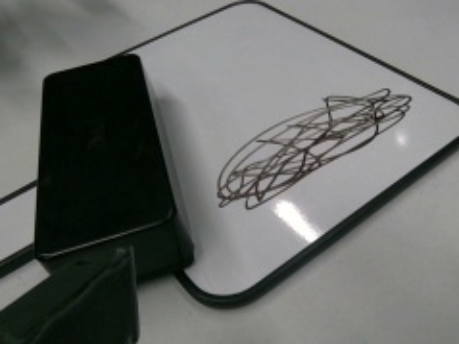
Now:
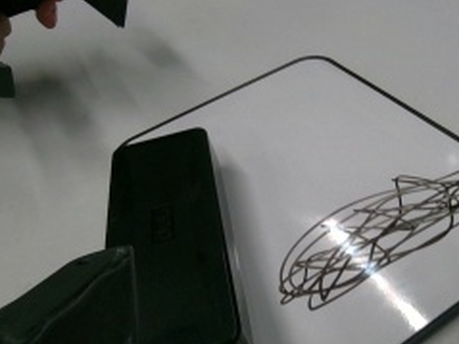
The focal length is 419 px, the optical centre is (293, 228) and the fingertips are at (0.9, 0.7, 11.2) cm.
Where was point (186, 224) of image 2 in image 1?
[120, 132]
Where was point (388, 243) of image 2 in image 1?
[319, 150]
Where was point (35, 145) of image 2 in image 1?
out of view
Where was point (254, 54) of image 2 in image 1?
[190, 1]
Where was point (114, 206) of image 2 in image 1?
[46, 126]
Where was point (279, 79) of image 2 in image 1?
[214, 21]
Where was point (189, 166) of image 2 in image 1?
[122, 85]
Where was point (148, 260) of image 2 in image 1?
[82, 164]
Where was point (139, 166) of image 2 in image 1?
[70, 89]
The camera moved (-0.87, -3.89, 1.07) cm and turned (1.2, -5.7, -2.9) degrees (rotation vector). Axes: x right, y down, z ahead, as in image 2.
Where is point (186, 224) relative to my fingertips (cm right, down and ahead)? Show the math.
Same point in image 1: (120, 132)
Lens distortion: small
Corrected for the turn = (120, 132) rotated by (-1.2, 5.7, 2.9) degrees = (172, 137)
Shift in y = 137 − 224 = -87 px
Pixels from centre = 137 − 228 = -91 px
Depth = (focal length × move down − pixels from centre × move ahead) ÷ shift = (419 × (-3.89) − (-91) × 1.07) ÷ (-87) = (-1629.91 − (-97.37)) ÷ (-87) = -1532.54 ÷ (-87) = 17.6 cm
Right of the camera = (x − centre x) × depth ÷ focal length = (186 − 293) × 17.6 ÷ 419 = -4.5 cm
Down from the camera = (y − centre y) × depth ÷ focal length = (224 − 228) × 17.6 ÷ 419 = -0.2 cm
From the fingertips = (right, down, depth) − fingertips = (-4.5, -0.2, 17.6) − (0.9, 0.7, 11.2) = (-5.4, -0.9, 6.4) cm
Between the fingers? no
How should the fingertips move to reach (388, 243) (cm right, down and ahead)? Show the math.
Same point in image 1: (319, 150)
Lens distortion: small
Corrected for the turn = (319, 150) rotated by (-1.2, 5.7, 2.9) degrees = (365, 161)
Shift in y = 161 − 243 = -82 px
Pixels from centre = 161 − 228 = -67 px
Depth = (focal length × move down − pixels from centre × move ahead) ÷ shift = (419 × (-3.89) − (-67) × 1.07) ÷ (-82) = (-1629.91 − (-71.69)) ÷ (-82) = -1558.22 ÷ (-82) = 19.0 cm
Right of the camera = (x − centre x) × depth ÷ focal length = (388 − 293) × 19.0 ÷ 419 = 4.3 cm
Down from the camera = (y − centre y) × depth ÷ focal length = (243 − 228) × 19.0 ÷ 419 = 0.7 cm
From the fingertips = (right, down, depth) − fingertips = (4.3, 0.7, 19.0) − (0.9, 0.7, 11.2) = (3.4, 0.0, 7.8) cm
Between the fingers? no
